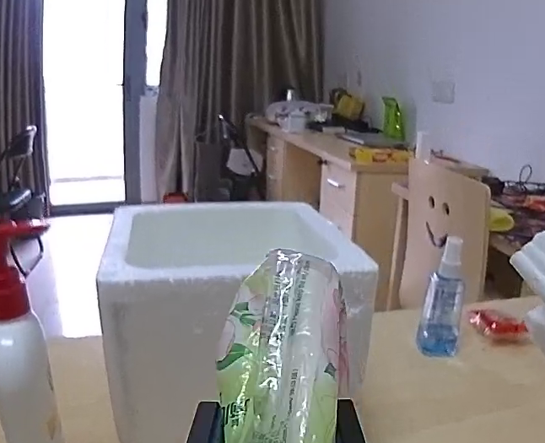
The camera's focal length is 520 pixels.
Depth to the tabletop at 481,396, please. 1.5 ft.
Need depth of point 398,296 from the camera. 4.9 ft.
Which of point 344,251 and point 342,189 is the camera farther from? Point 342,189.
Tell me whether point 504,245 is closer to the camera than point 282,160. Yes.
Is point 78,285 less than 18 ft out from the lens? Yes.
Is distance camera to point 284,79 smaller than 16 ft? Yes.
